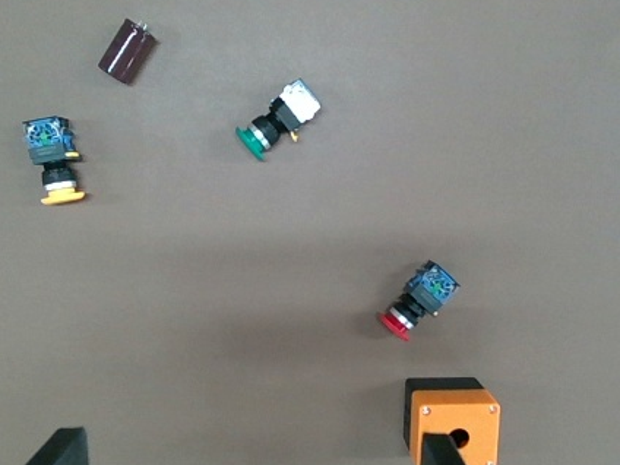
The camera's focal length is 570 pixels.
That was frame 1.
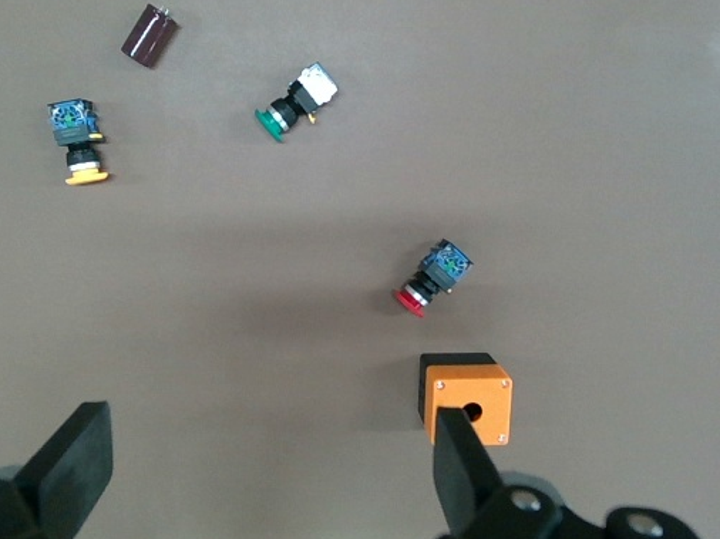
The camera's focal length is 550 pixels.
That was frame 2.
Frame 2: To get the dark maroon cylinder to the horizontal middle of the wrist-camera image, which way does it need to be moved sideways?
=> Right.
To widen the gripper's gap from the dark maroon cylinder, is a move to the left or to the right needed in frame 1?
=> Right.
